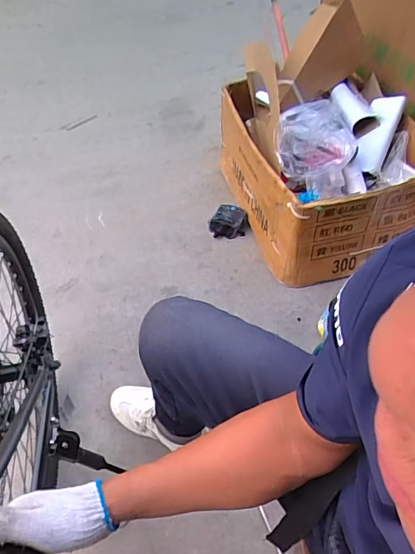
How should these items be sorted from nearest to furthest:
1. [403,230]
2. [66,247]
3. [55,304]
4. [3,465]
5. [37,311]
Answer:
[3,465] < [37,311] < [403,230] < [55,304] < [66,247]

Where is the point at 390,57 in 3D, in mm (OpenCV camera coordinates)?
(506, -608, 1215)

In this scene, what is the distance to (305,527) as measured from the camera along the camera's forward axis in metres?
0.53

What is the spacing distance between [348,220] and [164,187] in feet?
2.35

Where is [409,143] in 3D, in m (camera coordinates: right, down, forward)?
(0.523, -0.345, 1.137)

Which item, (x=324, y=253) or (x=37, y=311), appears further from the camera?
(x=324, y=253)

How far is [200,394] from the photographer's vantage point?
54.7 centimetres

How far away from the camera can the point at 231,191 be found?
4.707ft

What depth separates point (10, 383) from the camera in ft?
2.64

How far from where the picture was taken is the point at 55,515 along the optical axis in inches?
17.20

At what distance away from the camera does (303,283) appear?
1192 millimetres

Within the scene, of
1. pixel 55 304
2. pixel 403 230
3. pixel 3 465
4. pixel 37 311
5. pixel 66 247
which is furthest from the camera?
pixel 66 247

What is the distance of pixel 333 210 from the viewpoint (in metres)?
1.01

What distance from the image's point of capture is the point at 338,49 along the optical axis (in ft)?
3.80

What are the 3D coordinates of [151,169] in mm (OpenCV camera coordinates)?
(-202, -386, 1584)

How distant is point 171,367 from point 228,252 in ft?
2.58

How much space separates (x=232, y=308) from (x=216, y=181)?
521mm

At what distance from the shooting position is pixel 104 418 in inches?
40.74

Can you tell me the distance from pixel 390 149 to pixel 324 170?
22.7 cm

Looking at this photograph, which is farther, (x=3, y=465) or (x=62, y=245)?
(x=62, y=245)

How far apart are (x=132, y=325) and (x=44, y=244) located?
457 millimetres

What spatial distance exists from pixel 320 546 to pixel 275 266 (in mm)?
795
